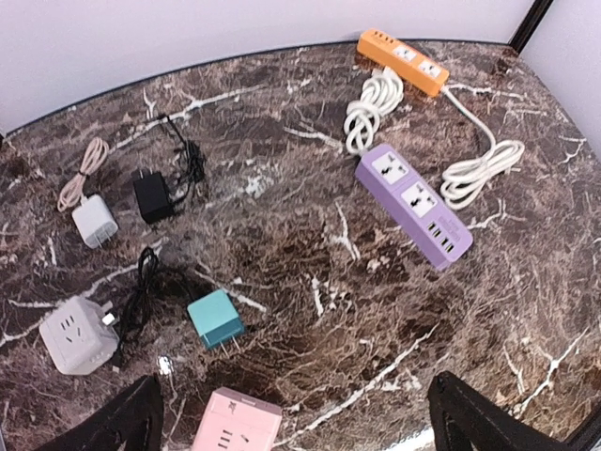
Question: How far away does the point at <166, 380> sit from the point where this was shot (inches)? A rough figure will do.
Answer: 11 inches

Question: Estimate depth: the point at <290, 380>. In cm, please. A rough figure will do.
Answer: 29 centimetres

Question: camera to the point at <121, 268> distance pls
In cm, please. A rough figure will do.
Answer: 32 centimetres

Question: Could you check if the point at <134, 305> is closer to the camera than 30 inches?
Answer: yes

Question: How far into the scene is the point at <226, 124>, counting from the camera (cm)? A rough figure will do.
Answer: 40 centimetres

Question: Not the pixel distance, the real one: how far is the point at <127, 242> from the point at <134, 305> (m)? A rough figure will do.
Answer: 0.08 metres

